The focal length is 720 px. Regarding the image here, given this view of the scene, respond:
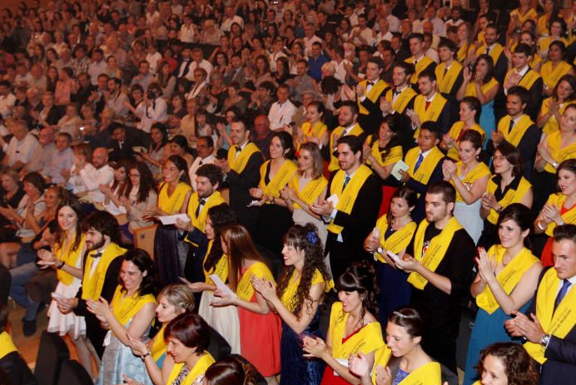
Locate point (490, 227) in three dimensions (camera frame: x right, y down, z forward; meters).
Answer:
(1.61, 0.28, 5.68)

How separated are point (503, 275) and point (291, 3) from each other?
10.4 m

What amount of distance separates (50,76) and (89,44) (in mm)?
2359

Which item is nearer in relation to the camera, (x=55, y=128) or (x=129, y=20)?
(x=55, y=128)

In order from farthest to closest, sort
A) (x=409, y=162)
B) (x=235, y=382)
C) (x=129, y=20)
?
1. (x=129, y=20)
2. (x=409, y=162)
3. (x=235, y=382)

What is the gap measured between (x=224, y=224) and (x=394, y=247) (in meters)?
1.19

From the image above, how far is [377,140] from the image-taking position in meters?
6.63

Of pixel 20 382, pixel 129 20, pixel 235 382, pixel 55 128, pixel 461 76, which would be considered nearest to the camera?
pixel 235 382

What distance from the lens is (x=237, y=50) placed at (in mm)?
10966

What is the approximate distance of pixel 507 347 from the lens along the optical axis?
10.3ft

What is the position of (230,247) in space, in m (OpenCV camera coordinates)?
(-0.37, 0.35, 4.63)

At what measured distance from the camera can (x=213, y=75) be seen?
1061 centimetres

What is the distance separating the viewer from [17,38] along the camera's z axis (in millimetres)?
15513

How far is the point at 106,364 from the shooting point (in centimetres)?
453

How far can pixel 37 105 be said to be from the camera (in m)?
11.6

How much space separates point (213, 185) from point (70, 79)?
278 inches

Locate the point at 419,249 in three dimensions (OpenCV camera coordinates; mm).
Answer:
(841, 360, 4571)

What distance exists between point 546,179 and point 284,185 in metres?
2.22

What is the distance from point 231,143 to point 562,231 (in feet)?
13.3

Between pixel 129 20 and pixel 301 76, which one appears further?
pixel 129 20

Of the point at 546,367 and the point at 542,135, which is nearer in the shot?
the point at 546,367

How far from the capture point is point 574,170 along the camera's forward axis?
15.3ft

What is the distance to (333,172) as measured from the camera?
7146mm
